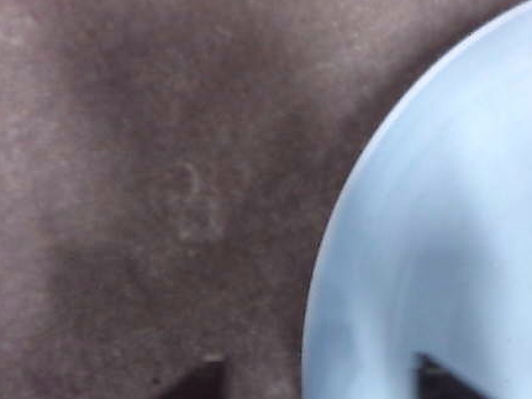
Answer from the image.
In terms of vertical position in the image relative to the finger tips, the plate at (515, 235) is further up.
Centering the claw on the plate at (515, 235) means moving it 5.6 cm right and 2.2 cm up.
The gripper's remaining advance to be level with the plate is 4.0 cm.
